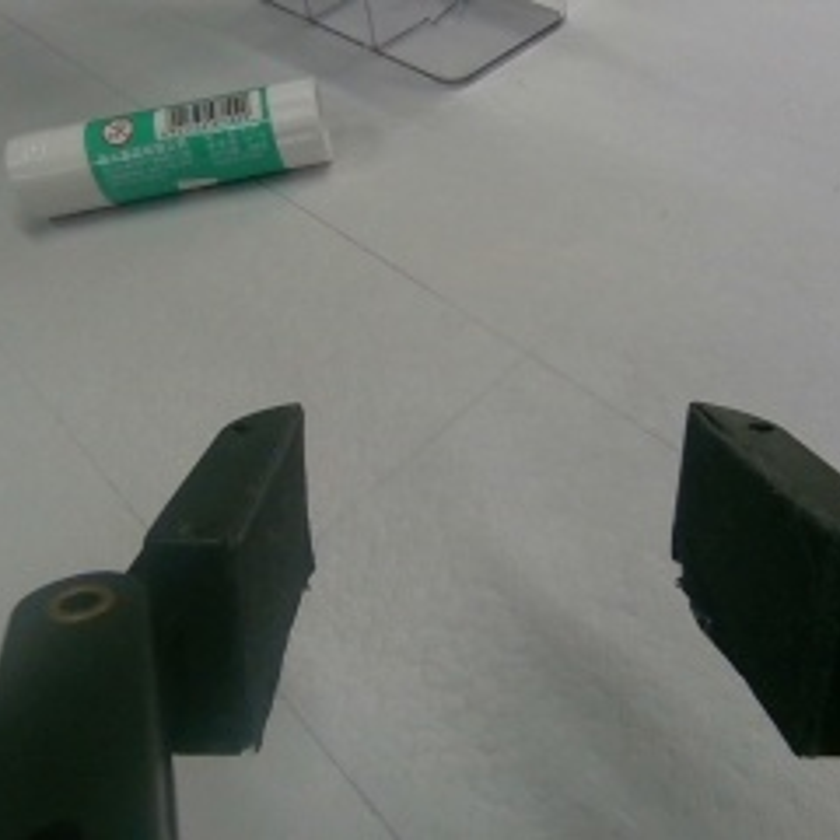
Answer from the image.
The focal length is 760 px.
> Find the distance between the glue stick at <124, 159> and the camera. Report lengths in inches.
Around 8.9 inches
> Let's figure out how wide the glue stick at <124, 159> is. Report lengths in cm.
Around 2.3 centimetres
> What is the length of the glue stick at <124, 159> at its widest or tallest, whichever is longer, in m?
Around 0.094 metres
